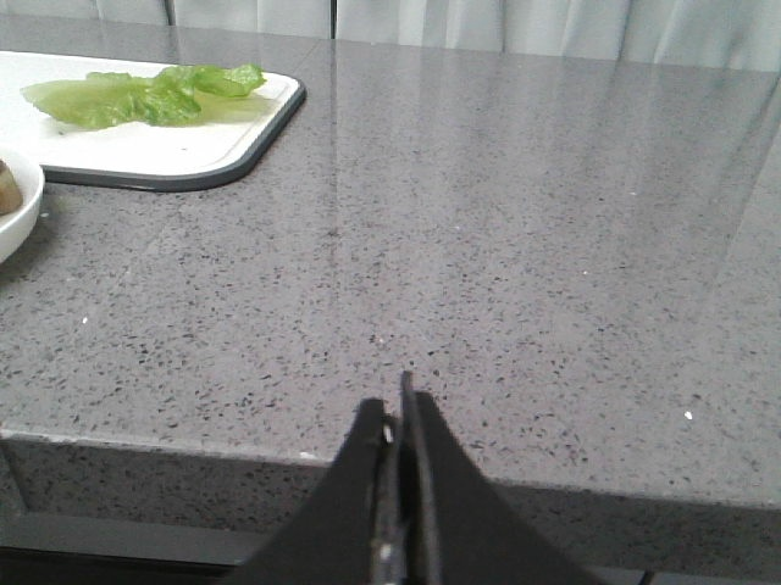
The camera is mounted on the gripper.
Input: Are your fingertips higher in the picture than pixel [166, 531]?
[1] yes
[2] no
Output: [1] yes
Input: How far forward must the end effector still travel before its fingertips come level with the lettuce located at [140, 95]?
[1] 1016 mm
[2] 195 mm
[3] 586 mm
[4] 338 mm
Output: [4] 338 mm
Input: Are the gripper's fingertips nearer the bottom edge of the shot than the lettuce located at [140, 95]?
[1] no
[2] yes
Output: [2] yes
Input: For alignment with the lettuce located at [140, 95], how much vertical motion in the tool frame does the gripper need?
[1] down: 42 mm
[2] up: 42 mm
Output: [2] up: 42 mm
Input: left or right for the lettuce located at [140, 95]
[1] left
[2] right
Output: [1] left
